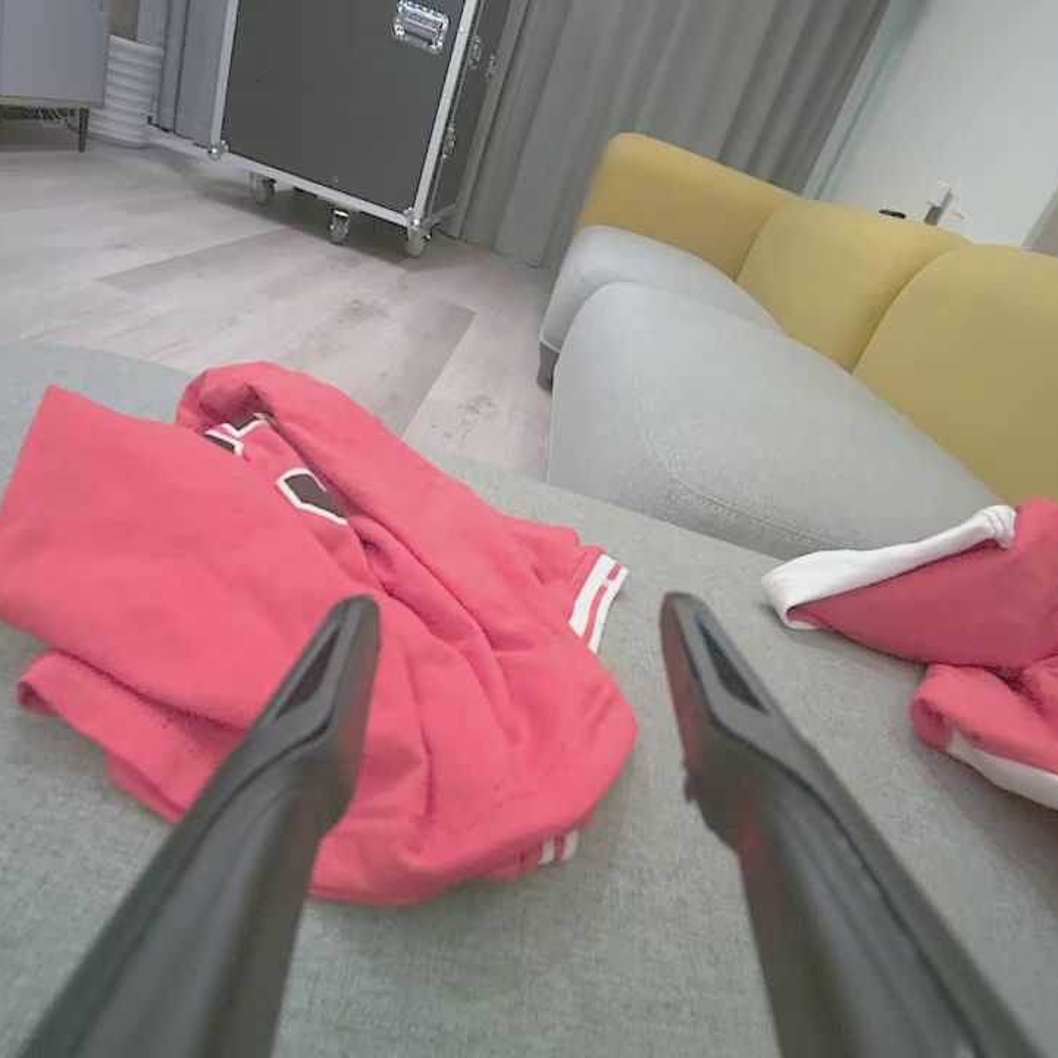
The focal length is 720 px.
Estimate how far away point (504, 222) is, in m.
3.379
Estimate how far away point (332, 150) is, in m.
2.295
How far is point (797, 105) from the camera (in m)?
3.097
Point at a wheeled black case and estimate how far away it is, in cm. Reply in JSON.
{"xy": [354, 75], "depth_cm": 218.5}
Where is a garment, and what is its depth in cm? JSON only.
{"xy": [191, 531], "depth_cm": 21.2}
